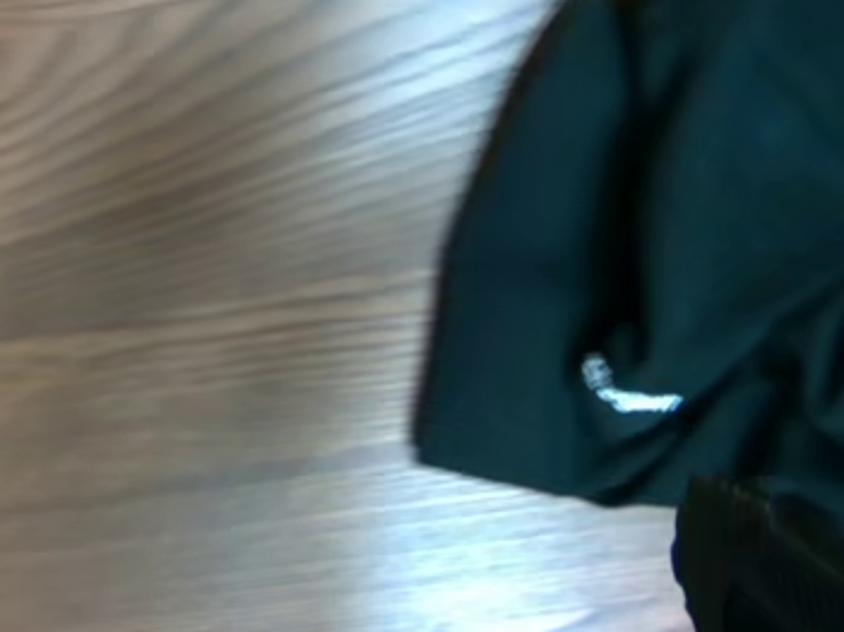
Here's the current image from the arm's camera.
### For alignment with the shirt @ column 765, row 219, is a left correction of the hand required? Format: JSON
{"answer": false}

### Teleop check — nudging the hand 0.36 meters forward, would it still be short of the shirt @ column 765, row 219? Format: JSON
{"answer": false}

